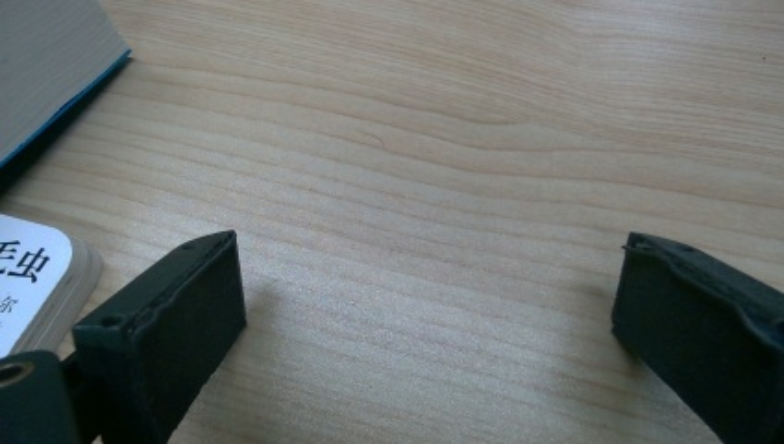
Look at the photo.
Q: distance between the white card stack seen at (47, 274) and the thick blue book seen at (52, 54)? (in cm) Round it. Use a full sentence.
The thick blue book seen at (52, 54) lies at a distance from the white card stack seen at (47, 274) of about 6 cm.

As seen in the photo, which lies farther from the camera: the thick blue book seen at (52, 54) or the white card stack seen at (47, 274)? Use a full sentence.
Between the thick blue book seen at (52, 54) and the white card stack seen at (47, 274), the greater distance from the camera belongs to the thick blue book.

